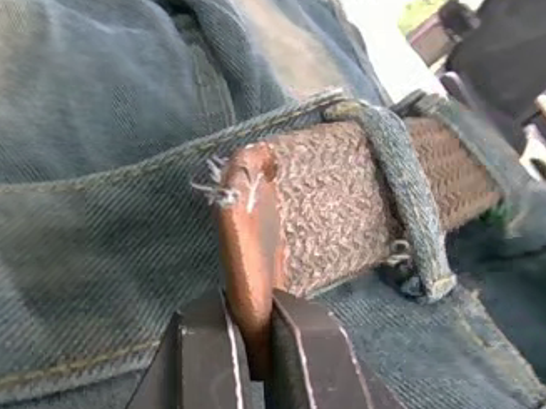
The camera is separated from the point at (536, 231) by 0.284 m.
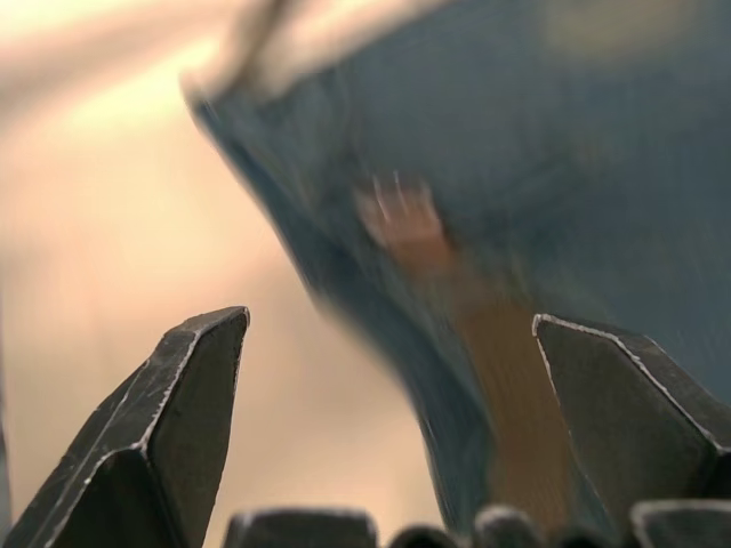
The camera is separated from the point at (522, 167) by 0.271 m.
